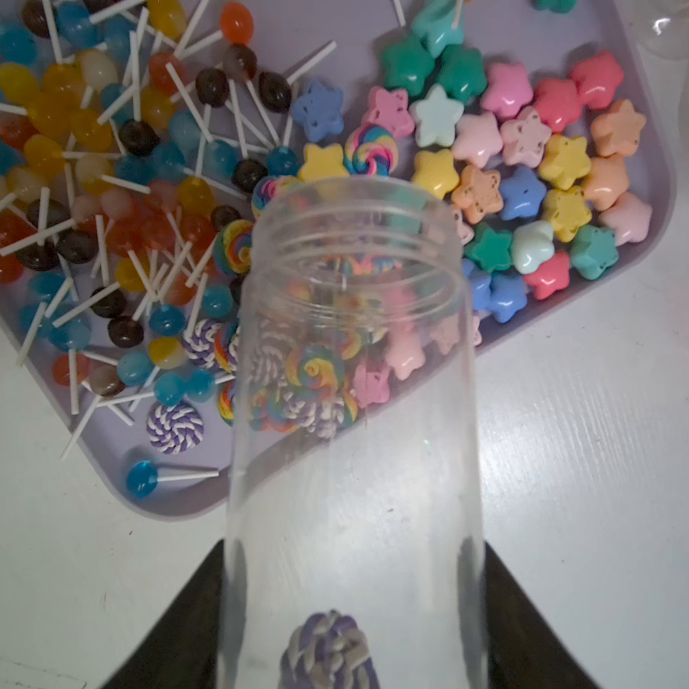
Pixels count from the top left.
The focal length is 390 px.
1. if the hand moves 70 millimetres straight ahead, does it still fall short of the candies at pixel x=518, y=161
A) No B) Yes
B
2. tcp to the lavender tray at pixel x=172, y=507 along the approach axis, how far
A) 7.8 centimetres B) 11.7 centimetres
A
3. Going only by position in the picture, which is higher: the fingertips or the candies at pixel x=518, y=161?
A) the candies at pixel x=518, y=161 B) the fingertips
A
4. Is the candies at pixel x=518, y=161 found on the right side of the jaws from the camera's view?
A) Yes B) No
A
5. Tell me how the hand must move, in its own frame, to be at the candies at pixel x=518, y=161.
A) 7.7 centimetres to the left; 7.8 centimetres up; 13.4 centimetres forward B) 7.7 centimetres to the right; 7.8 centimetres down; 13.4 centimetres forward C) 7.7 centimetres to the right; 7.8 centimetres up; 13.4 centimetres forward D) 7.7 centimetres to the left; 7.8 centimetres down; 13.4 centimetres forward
C
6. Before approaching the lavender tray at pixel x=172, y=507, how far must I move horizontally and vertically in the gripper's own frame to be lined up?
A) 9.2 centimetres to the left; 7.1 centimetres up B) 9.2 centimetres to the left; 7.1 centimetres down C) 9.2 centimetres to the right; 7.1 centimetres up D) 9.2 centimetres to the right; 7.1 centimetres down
B
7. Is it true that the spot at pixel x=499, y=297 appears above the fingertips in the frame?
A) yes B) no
A
